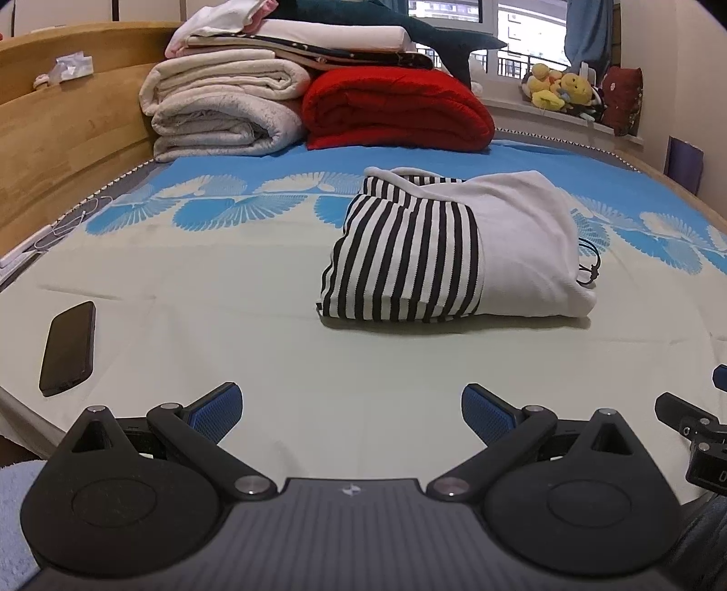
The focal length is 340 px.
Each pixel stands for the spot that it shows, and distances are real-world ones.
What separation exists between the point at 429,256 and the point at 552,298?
5.63 inches

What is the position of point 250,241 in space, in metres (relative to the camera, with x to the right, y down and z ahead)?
(-0.156, -0.093, 0.488)

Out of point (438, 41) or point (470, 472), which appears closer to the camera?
point (470, 472)

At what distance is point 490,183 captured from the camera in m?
0.41

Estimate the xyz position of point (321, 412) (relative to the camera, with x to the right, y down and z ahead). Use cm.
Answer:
(-2.7, 8.6, 25.9)

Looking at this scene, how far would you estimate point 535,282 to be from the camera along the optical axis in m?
0.31

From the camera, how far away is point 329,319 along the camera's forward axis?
34.7 centimetres

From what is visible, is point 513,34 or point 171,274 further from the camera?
point 513,34

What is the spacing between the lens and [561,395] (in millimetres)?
253

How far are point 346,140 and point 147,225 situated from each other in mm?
630

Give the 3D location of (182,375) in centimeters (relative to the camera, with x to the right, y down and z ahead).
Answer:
(-16.4, 6.9, 28.9)

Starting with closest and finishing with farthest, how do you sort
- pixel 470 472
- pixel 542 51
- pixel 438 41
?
1. pixel 470 472
2. pixel 438 41
3. pixel 542 51

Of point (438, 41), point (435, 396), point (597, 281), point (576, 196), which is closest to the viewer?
point (435, 396)

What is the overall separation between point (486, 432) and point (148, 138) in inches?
54.35

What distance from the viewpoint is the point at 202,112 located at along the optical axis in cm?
89.6

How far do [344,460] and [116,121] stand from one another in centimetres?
123.5

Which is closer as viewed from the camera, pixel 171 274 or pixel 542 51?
pixel 171 274

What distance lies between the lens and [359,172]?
2.437ft

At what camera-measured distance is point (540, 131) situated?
4.075 feet

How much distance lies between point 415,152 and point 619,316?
2.431 feet

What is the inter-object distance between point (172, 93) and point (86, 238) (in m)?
0.68

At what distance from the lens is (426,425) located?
0.807 ft

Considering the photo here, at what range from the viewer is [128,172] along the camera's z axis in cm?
94.3
